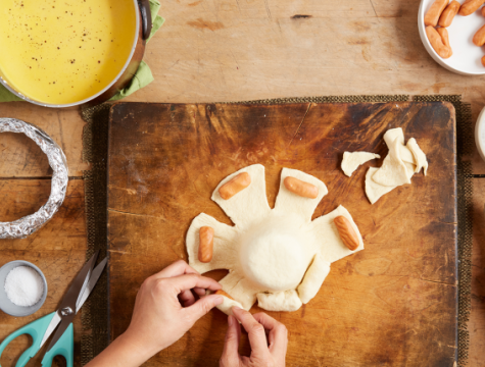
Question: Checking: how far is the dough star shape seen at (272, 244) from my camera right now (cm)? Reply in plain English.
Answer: The z-distance from the camera to the dough star shape seen at (272, 244) is 57.4 cm.

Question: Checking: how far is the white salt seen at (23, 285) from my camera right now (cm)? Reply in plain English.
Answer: The z-distance from the camera to the white salt seen at (23, 285) is 63.0 cm.

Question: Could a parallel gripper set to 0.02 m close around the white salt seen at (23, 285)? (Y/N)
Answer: N.

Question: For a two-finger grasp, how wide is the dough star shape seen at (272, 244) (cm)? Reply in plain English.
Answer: The dough star shape seen at (272, 244) is roughly 23.4 cm across.

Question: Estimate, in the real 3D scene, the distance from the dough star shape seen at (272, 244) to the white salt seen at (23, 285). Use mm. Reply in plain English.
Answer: In the real scene, the dough star shape seen at (272, 244) and the white salt seen at (23, 285) are separated by 366 mm, point to point.

